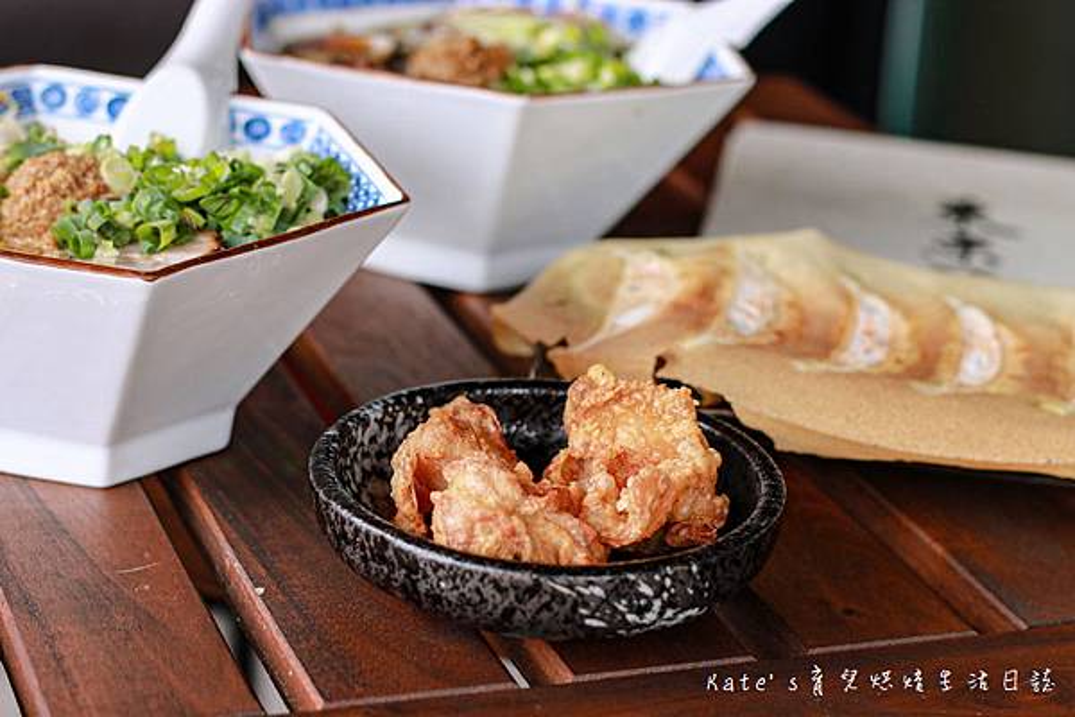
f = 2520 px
**Question:** Find the true width of the fried chicken piece at 638,461.
**Answer:** approx. 4 cm

**Question:** Guess the length of the textured black bowl rim at 495,565.
**Answer:** approx. 13 cm

**Question:** Say the depth of the black stone bowl at 533,585.
**Answer:** approx. 65 cm

**Question:** The textured black bowl rim at 495,565 is how far from the fried chicken piece at 638,461?
**Answer:** approx. 6 cm

